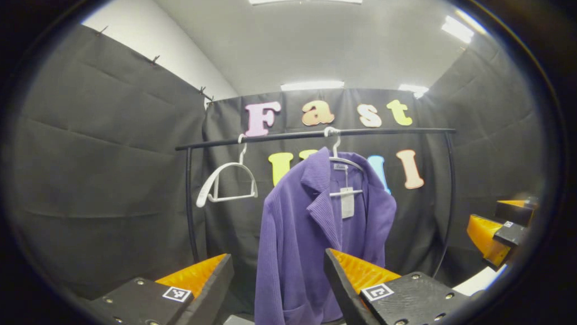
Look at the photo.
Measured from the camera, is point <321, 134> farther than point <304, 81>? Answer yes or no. No.
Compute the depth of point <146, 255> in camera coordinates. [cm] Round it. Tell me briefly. 58cm, roughly.
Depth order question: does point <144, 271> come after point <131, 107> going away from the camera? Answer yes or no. No.
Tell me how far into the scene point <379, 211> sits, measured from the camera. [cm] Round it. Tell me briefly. Maybe 47cm.
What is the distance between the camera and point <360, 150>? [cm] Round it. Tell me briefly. The camera is 110cm from point <360, 150>.
